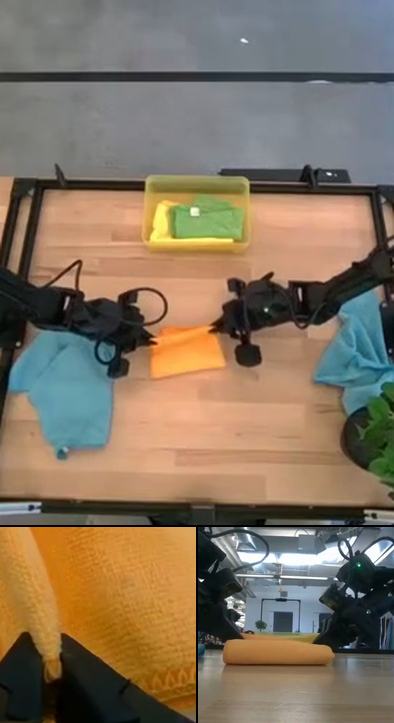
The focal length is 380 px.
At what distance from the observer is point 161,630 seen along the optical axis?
11.7cm

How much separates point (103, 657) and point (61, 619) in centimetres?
1.7

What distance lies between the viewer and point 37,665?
83 millimetres

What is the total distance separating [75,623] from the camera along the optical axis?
120mm

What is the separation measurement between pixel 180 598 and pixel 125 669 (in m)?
0.028

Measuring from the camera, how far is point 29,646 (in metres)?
0.094

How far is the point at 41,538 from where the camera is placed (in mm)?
130

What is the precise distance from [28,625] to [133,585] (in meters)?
0.036

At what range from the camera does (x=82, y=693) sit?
0.073 meters

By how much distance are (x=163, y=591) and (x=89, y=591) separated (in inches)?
0.88

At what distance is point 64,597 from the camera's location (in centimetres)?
12.3

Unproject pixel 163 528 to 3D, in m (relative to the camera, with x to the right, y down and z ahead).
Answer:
(0.022, -0.033, 0.133)

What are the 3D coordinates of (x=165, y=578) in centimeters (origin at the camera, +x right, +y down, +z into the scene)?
(2.0, -1.5, 12.4)

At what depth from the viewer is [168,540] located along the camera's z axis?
0.131 metres

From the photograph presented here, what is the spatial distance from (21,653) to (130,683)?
27 millimetres

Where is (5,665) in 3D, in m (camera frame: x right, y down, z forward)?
(-0.020, 0.009, 0.082)

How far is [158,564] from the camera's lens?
0.126 m
